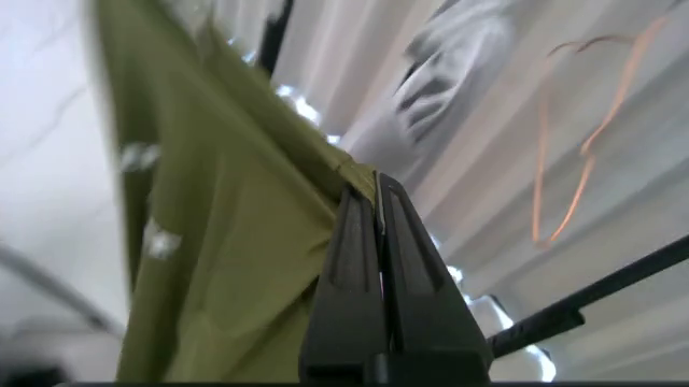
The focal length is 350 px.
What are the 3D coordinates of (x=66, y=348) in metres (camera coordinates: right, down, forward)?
(-0.672, 0.386, 0.838)

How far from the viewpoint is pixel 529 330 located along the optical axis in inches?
20.55

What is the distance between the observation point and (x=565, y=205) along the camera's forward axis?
1016mm

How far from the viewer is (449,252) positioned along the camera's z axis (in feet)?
4.373

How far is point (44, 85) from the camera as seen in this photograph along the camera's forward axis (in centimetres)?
131.7

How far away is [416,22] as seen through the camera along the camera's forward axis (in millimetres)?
1185

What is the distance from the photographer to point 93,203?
1.099 metres

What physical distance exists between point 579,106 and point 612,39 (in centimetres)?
17.2

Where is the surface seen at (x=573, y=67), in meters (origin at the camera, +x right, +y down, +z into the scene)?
(0.625, -0.335, 0.916)

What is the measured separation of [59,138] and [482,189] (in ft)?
4.918

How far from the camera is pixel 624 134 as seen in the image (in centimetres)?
87.3

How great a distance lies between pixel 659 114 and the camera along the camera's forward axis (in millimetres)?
815

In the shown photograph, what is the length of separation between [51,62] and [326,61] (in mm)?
1126

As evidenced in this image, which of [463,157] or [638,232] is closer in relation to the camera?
[638,232]

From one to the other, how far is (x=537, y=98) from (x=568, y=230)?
1.327 ft

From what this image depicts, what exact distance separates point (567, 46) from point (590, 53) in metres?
0.058

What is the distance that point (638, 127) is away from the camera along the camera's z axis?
0.849m

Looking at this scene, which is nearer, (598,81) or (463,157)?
(598,81)

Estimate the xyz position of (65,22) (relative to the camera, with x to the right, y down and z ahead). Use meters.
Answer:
(-1.229, -0.760, 1.531)

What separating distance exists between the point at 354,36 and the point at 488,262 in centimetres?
99.3
